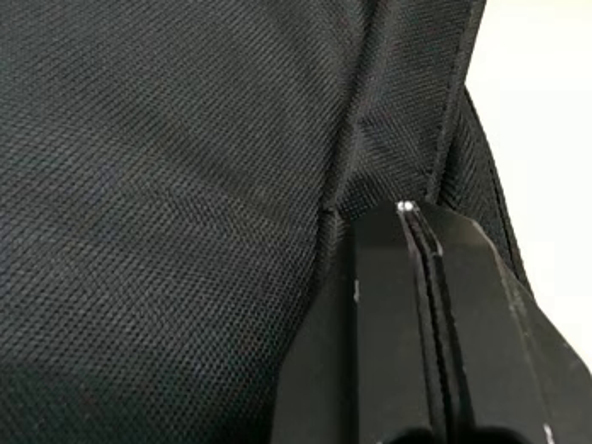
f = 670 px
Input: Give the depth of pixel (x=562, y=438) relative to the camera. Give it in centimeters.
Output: 5.8 cm
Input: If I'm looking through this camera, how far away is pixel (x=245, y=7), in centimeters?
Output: 10.0 cm
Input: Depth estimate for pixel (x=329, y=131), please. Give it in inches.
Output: 4.0 in
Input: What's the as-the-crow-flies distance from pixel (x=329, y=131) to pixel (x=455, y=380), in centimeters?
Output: 4.9 cm
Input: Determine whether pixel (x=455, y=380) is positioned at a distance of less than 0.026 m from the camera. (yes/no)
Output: No
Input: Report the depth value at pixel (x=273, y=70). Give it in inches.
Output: 3.9 in
